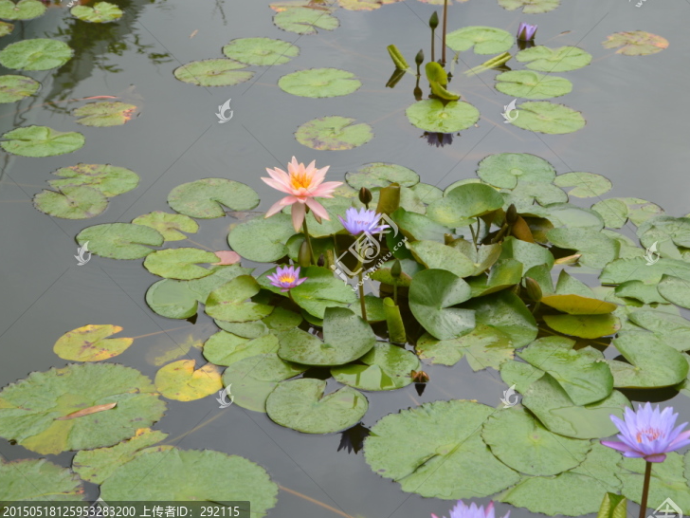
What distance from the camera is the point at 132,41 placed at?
151 inches

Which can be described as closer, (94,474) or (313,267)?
(94,474)

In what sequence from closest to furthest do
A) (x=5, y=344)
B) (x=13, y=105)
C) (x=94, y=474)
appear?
(x=94, y=474) < (x=5, y=344) < (x=13, y=105)

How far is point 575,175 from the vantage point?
2804mm

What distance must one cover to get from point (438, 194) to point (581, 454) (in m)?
1.20

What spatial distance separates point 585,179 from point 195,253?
1.51 meters

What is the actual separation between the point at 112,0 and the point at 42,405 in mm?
2974

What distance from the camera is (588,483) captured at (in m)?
1.73

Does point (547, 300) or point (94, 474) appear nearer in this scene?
point (94, 474)

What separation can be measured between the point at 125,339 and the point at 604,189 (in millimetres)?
1824

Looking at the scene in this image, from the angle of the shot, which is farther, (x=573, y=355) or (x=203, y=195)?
(x=203, y=195)

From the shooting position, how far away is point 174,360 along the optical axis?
213 cm

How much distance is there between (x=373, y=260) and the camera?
245 centimetres

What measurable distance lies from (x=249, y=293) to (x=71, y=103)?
1.64 m

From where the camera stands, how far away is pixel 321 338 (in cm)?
221

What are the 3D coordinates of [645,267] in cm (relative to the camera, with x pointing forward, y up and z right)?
(239, -3, 101)

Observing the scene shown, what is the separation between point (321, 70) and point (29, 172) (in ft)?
4.65

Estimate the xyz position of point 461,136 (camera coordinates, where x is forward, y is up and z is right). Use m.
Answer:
(3.12, 0.54, 0.51)

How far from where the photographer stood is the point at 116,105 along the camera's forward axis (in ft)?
10.9

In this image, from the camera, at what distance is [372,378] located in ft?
6.74

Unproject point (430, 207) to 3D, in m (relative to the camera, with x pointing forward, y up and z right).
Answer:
(2.58, 0.19, 0.31)

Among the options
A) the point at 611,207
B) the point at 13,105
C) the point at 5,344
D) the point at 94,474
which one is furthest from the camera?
the point at 13,105

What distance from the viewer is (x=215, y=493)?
1735 millimetres
